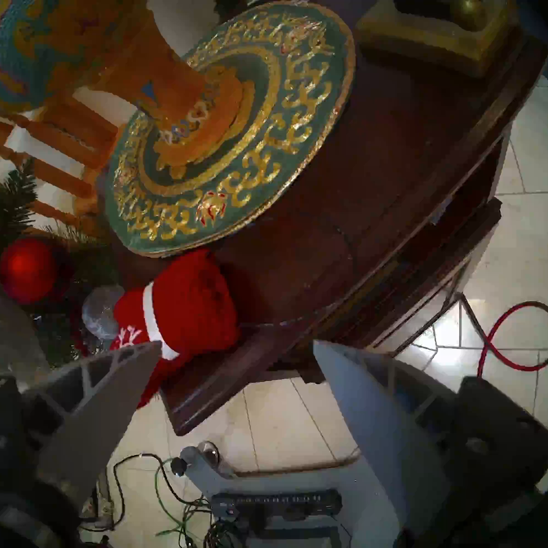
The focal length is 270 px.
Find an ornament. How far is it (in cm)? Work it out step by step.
Pixel: (98, 307)
Edge pixels: (98, 338), (105, 285)
Size in pixels = √((105 - 98)² + (338 - 285)²) = 53 px
Physical size ≈ 7.3 cm
Distance = focal length × physical size / size in pixels = 270 × 7.3 / 53 = 37.2 cm
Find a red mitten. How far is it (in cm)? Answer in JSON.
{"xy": [184, 311], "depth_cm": 12.1}
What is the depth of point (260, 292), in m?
0.141
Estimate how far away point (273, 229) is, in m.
0.146
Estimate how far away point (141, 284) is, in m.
0.206
